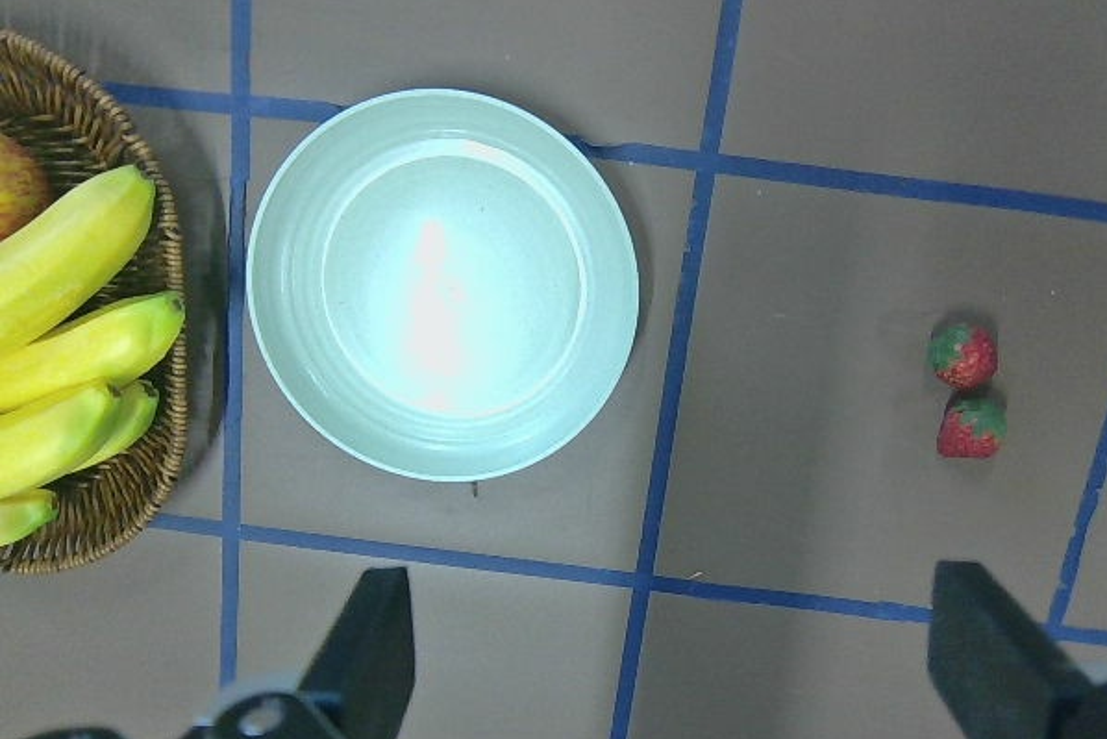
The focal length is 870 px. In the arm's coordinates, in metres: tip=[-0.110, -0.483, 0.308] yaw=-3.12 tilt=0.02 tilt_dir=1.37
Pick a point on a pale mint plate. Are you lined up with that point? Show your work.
Pale mint plate: pixel (441, 265)
Going straight down, the gripper lands at: (644, 314)
Gap right in the image ≈ -0.104 m
Gap up in the image ≈ 0.028 m
Image right, in the arm's axes = (cos(yaw), sin(yaw)) = (cos(-3.12), sin(-3.12)) = (-1.000, -0.022)
Image up, in the arm's axes = (-sin(yaw), cos(yaw)) = (0.022, -1.000)
Move = gap right * image right + gap up * image up = -0.104 * (-1.000, -0.022) + 0.028 * (0.022, -1.000) = (0.105, -0.026) m
Target = tip + move = (-0.110, -0.483) + (0.105, -0.026) = (-0.005, -0.509) m
Distance to move = sqrt(0.105^2 + (-0.026)^2) = 0.108 m
Lined up (within 0.02 m)? 0.108 >= 0.02, so no
